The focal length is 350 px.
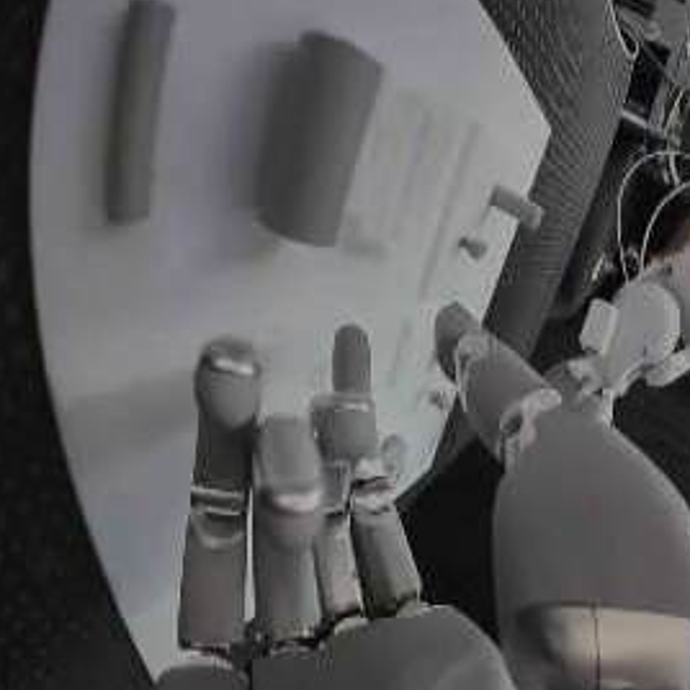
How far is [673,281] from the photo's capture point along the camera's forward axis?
10.30 inches

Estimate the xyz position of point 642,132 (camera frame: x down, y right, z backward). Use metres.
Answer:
(-0.648, 0.966, -0.832)

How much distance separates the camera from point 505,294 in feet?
1.35

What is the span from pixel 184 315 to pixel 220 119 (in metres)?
0.06

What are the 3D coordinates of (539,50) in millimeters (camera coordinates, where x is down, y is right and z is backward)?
(-208, 147, -227)

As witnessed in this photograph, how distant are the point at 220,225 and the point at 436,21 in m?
0.14

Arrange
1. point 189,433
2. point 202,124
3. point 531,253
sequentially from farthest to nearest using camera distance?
point 531,253 > point 189,433 > point 202,124

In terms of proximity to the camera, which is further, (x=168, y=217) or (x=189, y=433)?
(x=189, y=433)

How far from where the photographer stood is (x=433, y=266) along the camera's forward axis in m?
0.25

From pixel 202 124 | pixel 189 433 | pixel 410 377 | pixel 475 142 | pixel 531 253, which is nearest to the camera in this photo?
pixel 202 124

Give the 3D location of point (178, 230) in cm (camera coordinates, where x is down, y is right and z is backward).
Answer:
(-3.5, -6.2, -12.3)

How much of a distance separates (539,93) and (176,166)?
0.984 feet

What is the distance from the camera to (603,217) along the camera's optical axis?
3.553ft

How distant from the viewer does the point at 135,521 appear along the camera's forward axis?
150 mm

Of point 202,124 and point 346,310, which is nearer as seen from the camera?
point 202,124

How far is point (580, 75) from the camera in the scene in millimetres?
293

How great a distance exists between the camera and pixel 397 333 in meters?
0.26

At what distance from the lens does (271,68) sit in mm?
120

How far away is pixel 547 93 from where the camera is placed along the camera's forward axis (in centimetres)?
26.5

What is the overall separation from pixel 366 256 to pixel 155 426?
0.13 m

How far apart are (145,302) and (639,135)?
4.782 ft

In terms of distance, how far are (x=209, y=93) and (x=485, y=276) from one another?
292mm

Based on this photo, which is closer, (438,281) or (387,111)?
(387,111)
